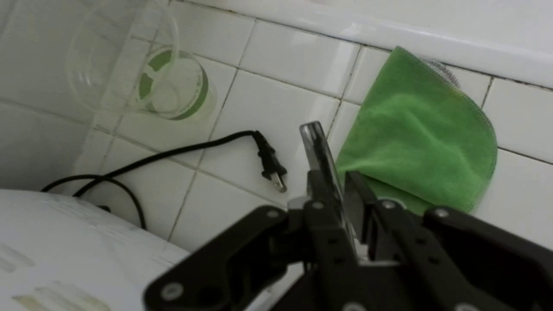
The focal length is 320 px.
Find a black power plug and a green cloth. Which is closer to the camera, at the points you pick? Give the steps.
Black power plug: pixel (269, 161), depth ~ 28.8 cm
Green cloth: pixel (424, 124), depth ~ 25.9 cm
Comparison: 25.9 < 28.8
Closer: green cloth
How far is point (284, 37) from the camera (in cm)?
32.0
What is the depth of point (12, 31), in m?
0.260
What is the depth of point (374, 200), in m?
0.132
